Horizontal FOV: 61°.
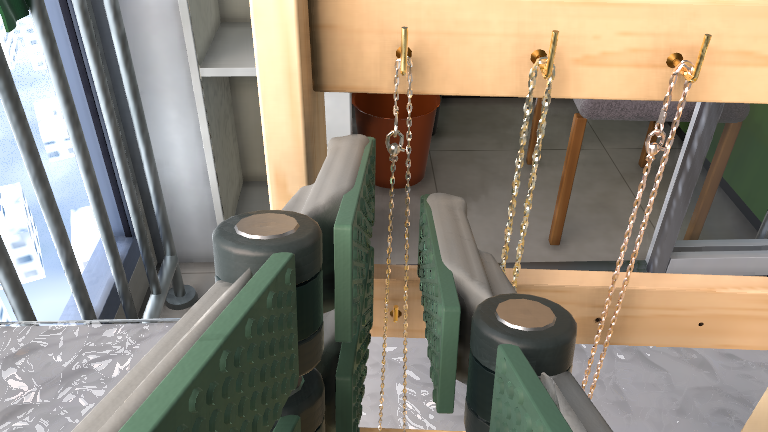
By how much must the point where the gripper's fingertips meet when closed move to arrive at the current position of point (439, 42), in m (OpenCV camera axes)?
(0.012, -0.061, 0.001)

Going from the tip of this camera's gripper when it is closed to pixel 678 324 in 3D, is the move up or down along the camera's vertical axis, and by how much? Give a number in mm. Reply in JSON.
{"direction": "down", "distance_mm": 26}

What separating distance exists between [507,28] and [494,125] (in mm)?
2192

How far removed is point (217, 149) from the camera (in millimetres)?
1526

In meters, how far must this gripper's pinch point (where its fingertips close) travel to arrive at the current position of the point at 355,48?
0.061

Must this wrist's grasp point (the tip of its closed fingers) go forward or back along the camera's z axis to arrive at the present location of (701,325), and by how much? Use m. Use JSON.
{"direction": "forward", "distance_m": 0.060}

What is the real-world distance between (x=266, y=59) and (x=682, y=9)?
109 mm

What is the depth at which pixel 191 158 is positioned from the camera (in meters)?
1.503

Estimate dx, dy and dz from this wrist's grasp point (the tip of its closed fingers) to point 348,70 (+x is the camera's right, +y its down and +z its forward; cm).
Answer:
(-1.3, -5.4, 0.7)

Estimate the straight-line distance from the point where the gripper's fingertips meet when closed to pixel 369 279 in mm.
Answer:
13

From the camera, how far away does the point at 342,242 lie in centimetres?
12.3

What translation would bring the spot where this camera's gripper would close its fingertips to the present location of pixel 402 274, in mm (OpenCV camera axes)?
(3, 7, 55)

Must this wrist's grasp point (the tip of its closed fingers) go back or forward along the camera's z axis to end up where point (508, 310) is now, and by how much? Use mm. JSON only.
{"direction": "back", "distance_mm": 51}

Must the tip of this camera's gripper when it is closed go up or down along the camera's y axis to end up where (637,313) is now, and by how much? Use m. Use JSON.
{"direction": "down", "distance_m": 0.022}

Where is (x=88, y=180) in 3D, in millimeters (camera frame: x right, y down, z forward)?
(-475, -57, 1039)

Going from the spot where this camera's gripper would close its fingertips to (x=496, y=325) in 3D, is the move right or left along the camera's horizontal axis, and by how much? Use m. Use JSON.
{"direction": "right", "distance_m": 0.018}

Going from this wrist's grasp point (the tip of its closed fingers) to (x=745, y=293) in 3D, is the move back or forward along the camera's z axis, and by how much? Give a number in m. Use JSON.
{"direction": "forward", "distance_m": 0.050}

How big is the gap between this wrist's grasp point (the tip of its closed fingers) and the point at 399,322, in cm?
7.0

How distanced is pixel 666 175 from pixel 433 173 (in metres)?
0.743

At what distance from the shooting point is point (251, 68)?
4.480 feet
